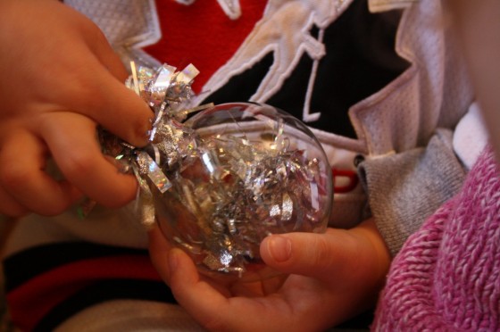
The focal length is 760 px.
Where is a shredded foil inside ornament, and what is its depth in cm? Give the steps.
Location: (223, 173)
Edges: (127, 84), (323, 230)
Span in the image = √((323 - 127)² + (230 - 84)²) = 244 px
Actual span ≈ 10.0 cm
Distance from the camera = focal length × actual span / span in the image = 760 × 10.0 / 244 = 31.1 cm
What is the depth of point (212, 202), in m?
0.31
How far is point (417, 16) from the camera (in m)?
0.39
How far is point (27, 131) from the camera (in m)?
0.29
